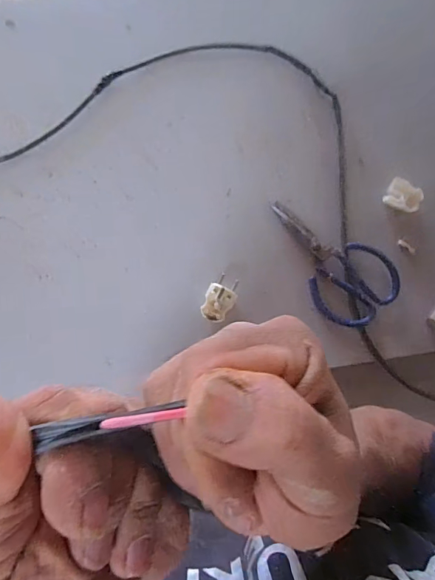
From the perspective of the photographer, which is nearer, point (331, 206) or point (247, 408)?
point (247, 408)

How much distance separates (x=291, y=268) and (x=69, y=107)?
1.261ft

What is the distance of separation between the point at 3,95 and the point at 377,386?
2.116ft

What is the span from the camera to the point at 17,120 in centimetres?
58.6

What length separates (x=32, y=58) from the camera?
600 mm

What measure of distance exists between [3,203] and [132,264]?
0.197 m

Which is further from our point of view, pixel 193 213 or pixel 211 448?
pixel 193 213

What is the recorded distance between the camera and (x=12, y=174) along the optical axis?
576 millimetres

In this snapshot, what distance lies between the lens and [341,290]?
20.52 inches

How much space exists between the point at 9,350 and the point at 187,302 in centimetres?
24.1

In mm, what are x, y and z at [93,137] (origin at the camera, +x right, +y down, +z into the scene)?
(-171, -210, 571)

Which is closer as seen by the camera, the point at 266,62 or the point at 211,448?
the point at 211,448

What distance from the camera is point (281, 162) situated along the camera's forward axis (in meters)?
0.557

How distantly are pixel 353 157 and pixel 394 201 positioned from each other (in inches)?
3.28

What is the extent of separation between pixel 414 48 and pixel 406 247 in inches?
11.12

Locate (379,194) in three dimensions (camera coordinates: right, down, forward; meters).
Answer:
(0.215, -0.126, 0.545)

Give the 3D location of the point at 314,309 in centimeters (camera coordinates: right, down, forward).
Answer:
(12.5, 2.4, 52.4)

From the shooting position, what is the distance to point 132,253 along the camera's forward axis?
55.5 cm

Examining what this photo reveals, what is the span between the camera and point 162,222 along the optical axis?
0.559 meters

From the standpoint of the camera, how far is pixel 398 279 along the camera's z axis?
20.21 inches

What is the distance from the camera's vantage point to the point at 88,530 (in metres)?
0.123
